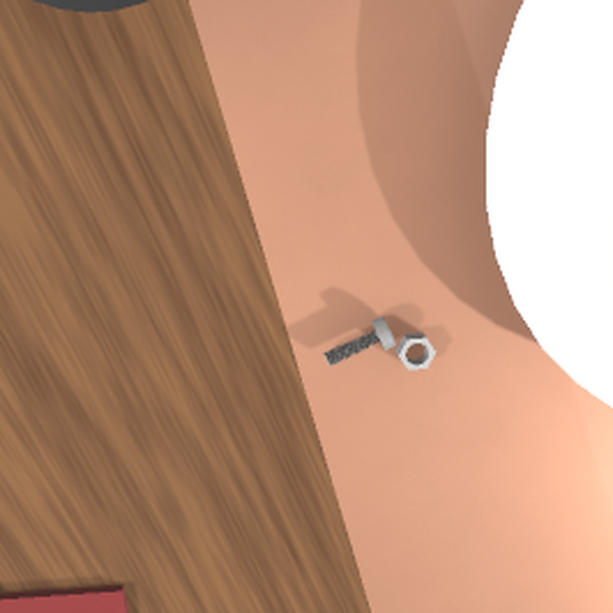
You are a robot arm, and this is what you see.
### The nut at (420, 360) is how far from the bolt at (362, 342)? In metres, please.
About 0.020 m, straight-line.

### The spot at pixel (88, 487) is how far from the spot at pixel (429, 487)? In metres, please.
About 0.111 m, straight-line.

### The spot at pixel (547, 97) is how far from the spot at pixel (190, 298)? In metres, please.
About 0.109 m, straight-line.

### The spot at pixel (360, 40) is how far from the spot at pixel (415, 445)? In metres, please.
About 0.120 m, straight-line.

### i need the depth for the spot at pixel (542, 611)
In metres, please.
Looks like 0.255 m.

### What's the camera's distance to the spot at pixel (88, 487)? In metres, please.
Approximately 0.236 m.

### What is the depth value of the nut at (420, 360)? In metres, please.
The depth is 0.226 m.

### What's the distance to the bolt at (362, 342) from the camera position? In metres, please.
About 0.219 m.

